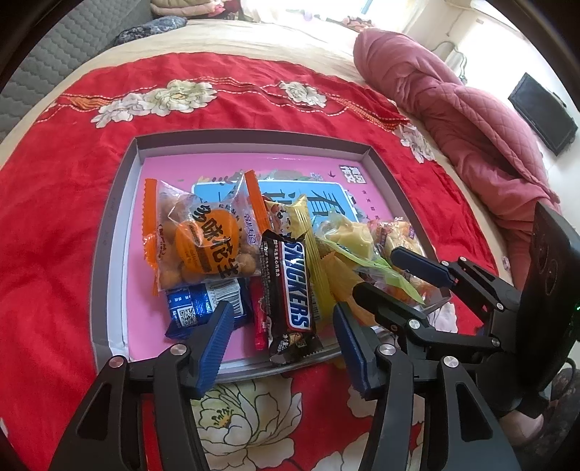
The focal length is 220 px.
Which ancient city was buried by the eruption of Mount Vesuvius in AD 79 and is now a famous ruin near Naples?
The city was Pompeii.

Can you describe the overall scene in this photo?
A shallow grey-rimmed tray with a pink inside sits on a red cloth decorated with pale flowers. Several snack-like packets and clear bags are piled in the tray, and black gripper parts reach in from the bottom and the right. A folded pink quilted fabric and a dark screen-like object are visible in the background.

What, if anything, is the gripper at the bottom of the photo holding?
It doesn't appear to be holding anything, as its two black fingers are apart on either side of a dark packet.

Can you tell how far the surface at column 188, row 100 is from the camera? Round it. Reply in plain English.
I'd estimate 26 cm.

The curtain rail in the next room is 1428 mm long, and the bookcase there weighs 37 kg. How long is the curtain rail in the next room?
The curtain rail is 1428 mm long.

Distance of the surface at column 346, row 372 from the lens? Round it. Reply in plain English.
The surface at column 346, row 372 sits about 15 cm away.

What is the depth value of the surface at column 177, row 220? Round it. Reply in plain English.
It's 12 cm away.

checking depth order, the shallow grey tray at pixel column 120, row 225 or the orange peanut bag at pixel column 203, row 243 nearer the camera? Reply in plain English.
The orange peanut bag, I think.

